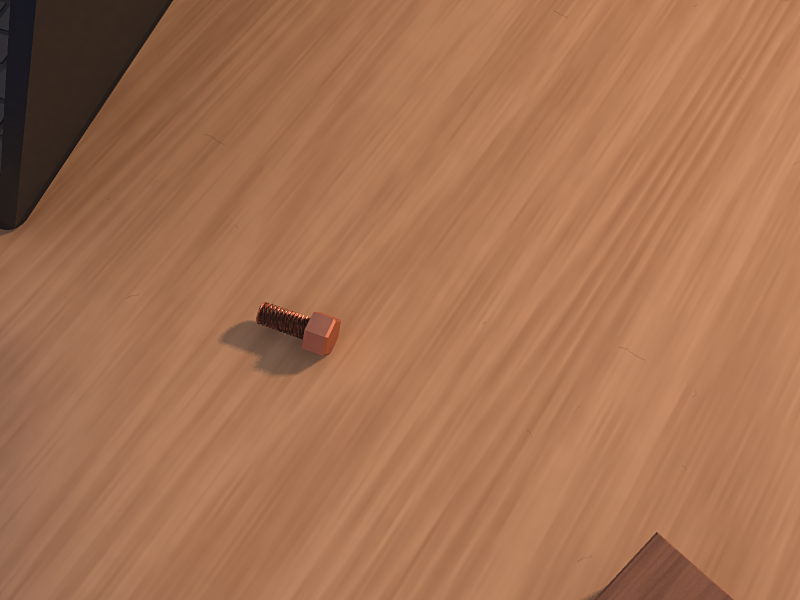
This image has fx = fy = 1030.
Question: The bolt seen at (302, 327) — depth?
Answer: around 417 mm

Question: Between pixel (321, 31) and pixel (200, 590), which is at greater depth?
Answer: pixel (321, 31)

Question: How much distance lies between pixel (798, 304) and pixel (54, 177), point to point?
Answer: around 330 mm

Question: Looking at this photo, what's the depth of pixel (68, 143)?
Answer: around 464 mm

